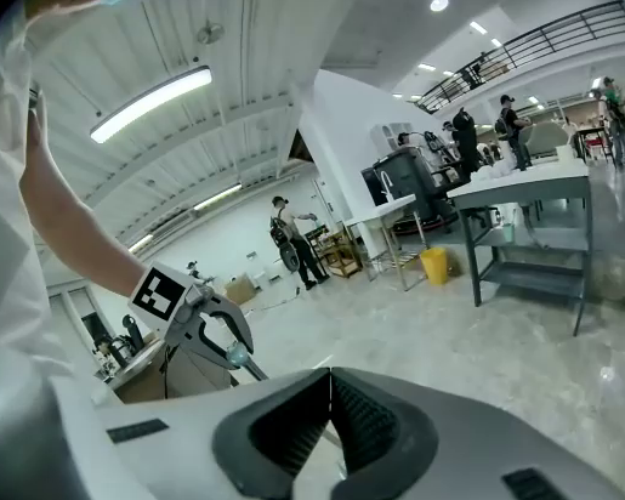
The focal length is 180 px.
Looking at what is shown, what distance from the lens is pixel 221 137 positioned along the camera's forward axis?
275.9cm

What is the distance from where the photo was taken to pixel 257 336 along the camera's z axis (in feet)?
7.269

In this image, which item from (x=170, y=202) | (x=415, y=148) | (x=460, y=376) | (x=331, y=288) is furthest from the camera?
(x=170, y=202)

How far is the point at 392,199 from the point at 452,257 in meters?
0.819

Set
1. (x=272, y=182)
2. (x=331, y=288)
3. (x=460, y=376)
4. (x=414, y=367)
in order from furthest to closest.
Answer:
(x=272, y=182) > (x=331, y=288) > (x=414, y=367) > (x=460, y=376)

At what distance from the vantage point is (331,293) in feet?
7.992

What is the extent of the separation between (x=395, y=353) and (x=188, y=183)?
4.463 m

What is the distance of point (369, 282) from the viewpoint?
2.193 meters

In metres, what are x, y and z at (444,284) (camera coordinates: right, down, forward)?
(1.148, 0.270, 1.349)

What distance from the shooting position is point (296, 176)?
17.213 feet

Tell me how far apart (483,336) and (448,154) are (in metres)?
3.358

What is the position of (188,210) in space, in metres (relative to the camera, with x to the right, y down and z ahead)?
(-3.041, -1.046, 4.181)

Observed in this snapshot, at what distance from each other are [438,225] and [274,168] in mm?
4109

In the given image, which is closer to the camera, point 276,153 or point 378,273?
point 378,273

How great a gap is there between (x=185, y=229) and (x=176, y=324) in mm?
5200

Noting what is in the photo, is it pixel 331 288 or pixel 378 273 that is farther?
pixel 331 288

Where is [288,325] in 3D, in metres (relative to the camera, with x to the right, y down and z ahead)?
(-0.309, 0.920, 2.121)

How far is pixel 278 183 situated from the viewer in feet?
16.707

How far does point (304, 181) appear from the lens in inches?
208.55

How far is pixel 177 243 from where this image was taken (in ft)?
14.116

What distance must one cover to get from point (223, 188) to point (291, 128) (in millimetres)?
2172

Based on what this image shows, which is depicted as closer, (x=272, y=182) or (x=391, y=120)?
(x=391, y=120)

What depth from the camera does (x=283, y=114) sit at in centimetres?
285.0
